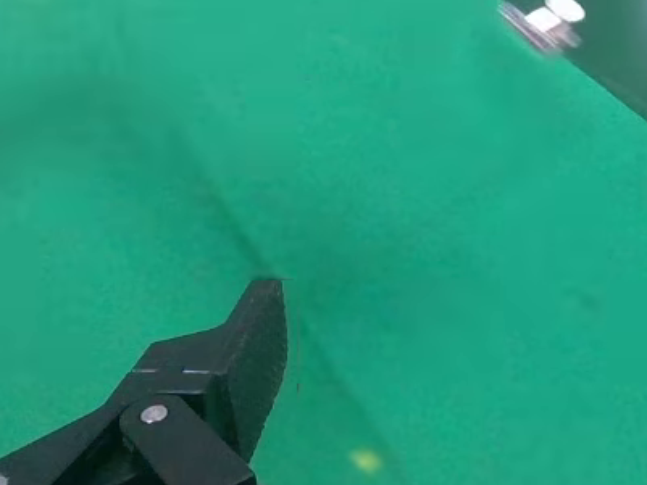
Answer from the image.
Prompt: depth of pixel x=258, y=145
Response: 25.4 in

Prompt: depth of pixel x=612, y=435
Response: 17.1 in

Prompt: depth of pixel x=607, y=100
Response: 22.3 in

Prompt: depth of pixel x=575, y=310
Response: 19.1 in

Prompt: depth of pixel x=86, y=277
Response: 24.4 in

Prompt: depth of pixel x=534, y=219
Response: 21.0 in

